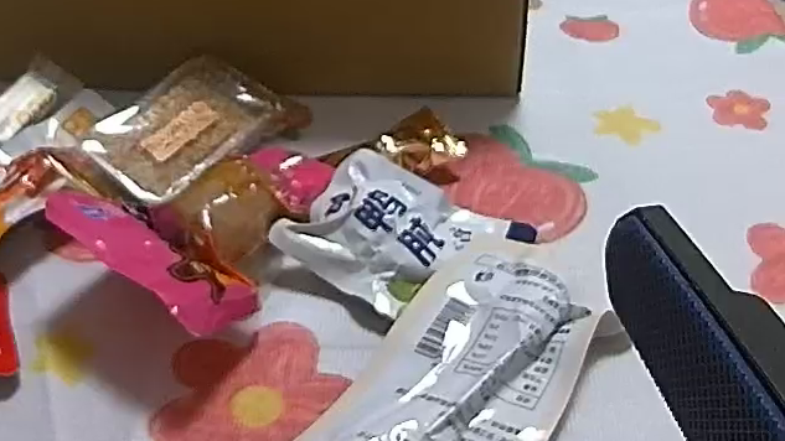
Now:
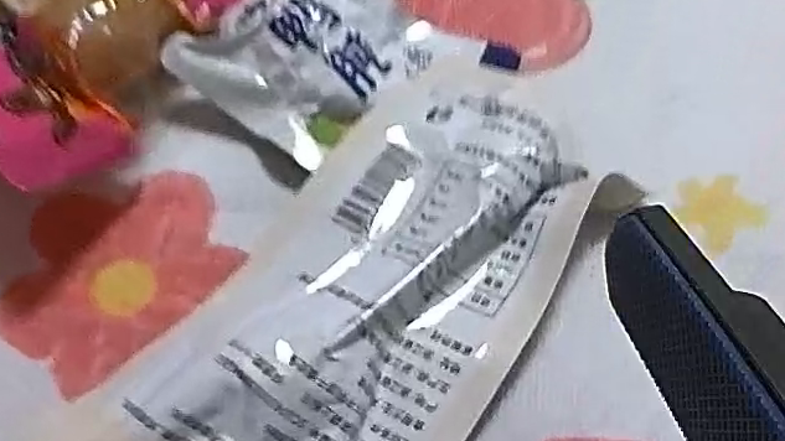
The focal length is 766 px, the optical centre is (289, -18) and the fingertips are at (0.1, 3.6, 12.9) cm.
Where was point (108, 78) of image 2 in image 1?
[237, 253]
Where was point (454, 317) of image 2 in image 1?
[506, 411]
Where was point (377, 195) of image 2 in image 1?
[443, 332]
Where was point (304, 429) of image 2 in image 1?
out of view
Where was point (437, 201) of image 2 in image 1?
[489, 334]
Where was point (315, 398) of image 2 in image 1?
out of view
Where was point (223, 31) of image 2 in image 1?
[314, 216]
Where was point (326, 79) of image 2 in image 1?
[399, 253]
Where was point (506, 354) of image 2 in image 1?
[543, 434]
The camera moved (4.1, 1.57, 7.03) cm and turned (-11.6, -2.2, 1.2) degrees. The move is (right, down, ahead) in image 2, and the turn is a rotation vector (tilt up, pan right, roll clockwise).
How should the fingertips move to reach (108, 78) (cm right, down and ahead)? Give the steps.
Same point in image 1: (237, 253)
Lens distortion: small
Corrected for the turn = (237, 253) rotated by (11.6, 2.2, -1.2) degrees = (272, 88)
Parallax in x = 272 - 108 = 164 px
Pixels from centre = 272 - 289 = -17 px
Depth = (focal length * move right - pixels from centre * move ahead) / parallax = (766 * 4.1 - (-17) * 7.03) / 164 = (3140.6 - (-119.51)) / 164 = 3260.11 / 164 = 19.9 cm
Right of the camera = (x - centre x) * depth / focal length = (108 - 289) * 19.9 / 766 = -4.7 cm
Down from the camera = (y - centre y) * depth / focal length = (78 - (-18)) * 19.9 / 766 = 2.5 cm
From the fingertips = (right, down, depth) - fingertips = (-4.7, 2.5, 19.9) - (0.1, 3.6, 12.9) = (-4.8, -1.1, 7.0) cm
Is that point where the fingertips would close? no
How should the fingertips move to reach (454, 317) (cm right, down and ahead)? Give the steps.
Same point in image 1: (506, 411)
Lens distortion: too large to triangulate
Depth ~ 14.2 cm
Right of the camera ~ 3.3 cm
Down from the camera ~ 6.8 cm
From the fingertips = (right, down, depth) - fingertips = (3.3, 6.8, 14.2) - (0.1, 3.6, 12.9) = (3.2, 3.2, 1.3) cm
Is that point where the fingertips would close? no
